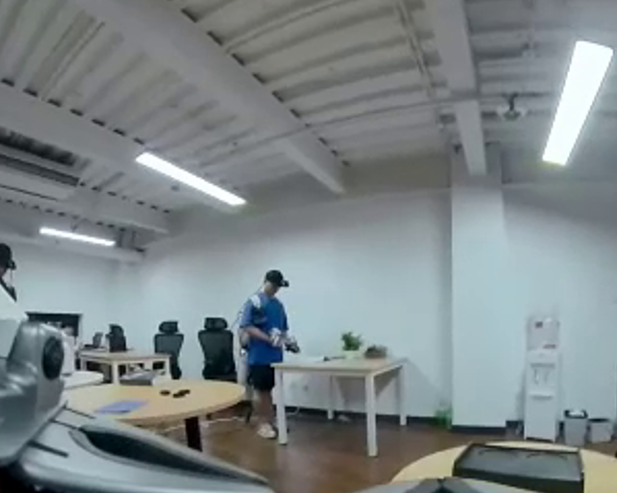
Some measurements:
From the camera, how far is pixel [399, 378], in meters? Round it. About 3.09m.
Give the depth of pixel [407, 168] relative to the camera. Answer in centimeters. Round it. That's 361cm.
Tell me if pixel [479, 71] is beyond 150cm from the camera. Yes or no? Yes
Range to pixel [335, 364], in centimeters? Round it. Roughly 273cm from the viewpoint.
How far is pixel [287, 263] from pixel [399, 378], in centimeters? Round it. My estimate is 208cm.
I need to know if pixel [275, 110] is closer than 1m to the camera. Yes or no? No
